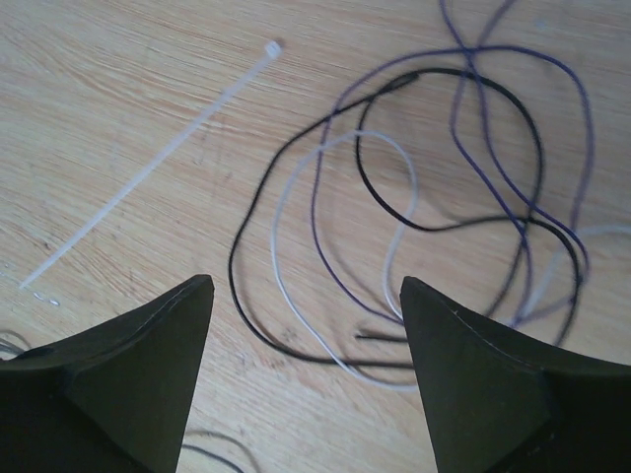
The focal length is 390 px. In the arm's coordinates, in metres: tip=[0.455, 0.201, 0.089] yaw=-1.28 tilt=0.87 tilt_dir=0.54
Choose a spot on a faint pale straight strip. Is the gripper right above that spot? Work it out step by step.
Faint pale straight strip: at (272, 49)
Going straight down, the gripper lands at: (346, 264)
Offset right in the picture ≈ -0.041 m
Offset up in the picture ≈ 0.123 m
Picture right, in the arm's axes = (cos(yaw), sin(yaw)) = (cos(-1.28), sin(-1.28)) = (0.287, -0.958)
Picture up, in the arm's axes = (-sin(yaw), cos(yaw)) = (0.958, 0.287)
Move = offset right × picture right + offset up × picture up = -0.041 × (0.287, -0.958) + 0.123 × (0.958, 0.287) = (0.106, 0.075) m
Target = tip + move = (0.455, 0.201) + (0.106, 0.075) = (0.561, 0.276) m
Distance to move = √(0.106² + 0.075²) = 0.130 m
Lined up (within 0.02 m)? 0.130 ≥ 0.02, so no
